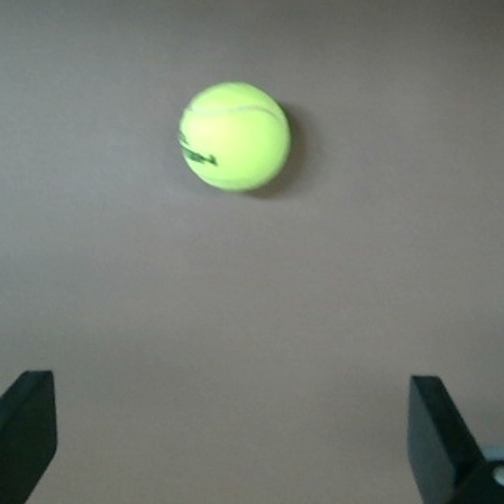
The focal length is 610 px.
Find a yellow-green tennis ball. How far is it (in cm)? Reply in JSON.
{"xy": [233, 127], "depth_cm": 35.5}
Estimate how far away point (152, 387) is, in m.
0.404
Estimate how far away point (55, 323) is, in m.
0.423
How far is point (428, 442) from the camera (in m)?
0.128
